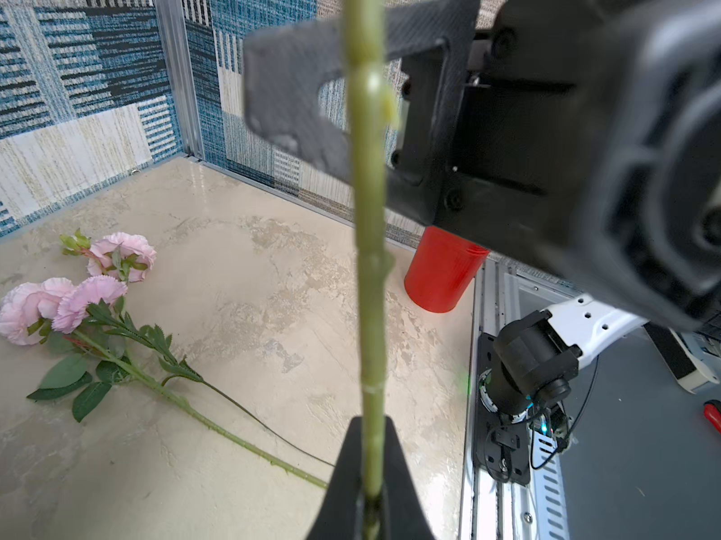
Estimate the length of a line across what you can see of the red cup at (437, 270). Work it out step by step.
Actual size ≈ 9.7 cm
Edges: (413, 260), (467, 284)
Size in pixels = sqrt((467 - 413)^2 + (284 - 260)^2) = 59 px
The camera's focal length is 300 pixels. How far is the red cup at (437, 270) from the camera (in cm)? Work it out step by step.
Depth = focal length * actual size / size in pixels = 300 * 9.7 / 59 = 49.3 cm
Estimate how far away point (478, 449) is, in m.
0.387
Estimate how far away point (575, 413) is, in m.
0.461
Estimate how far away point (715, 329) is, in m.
0.670
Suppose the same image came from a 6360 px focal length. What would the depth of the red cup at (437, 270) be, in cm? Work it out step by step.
Depth = focal length * actual size / size in pixels = 6360 * 9.7 / 59 = 1045.6 cm
